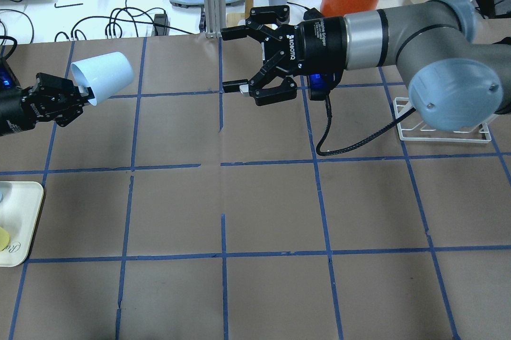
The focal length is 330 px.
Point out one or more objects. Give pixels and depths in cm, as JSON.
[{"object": "orange bucket with lid", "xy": [328, 8], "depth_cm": 112.0}, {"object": "white wire cup rack", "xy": [410, 129], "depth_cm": 89.2}, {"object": "wooden mug tree stand", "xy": [233, 18], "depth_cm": 119.7}, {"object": "aluminium frame post", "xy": [215, 10], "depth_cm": 97.3}]
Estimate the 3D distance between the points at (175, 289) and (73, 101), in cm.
46.3
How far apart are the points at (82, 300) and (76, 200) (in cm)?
24.9
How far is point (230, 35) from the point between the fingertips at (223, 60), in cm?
4.4
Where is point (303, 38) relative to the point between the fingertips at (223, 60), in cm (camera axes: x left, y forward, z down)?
-10.5, -5.8, -1.0
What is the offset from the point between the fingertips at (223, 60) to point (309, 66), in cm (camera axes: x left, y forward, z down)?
-11.7, -4.3, 2.3
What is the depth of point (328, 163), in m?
0.870
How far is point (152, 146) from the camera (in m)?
0.916
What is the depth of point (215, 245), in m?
0.796
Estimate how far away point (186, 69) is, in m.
1.031
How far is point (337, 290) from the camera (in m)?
0.741
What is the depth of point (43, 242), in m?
0.825
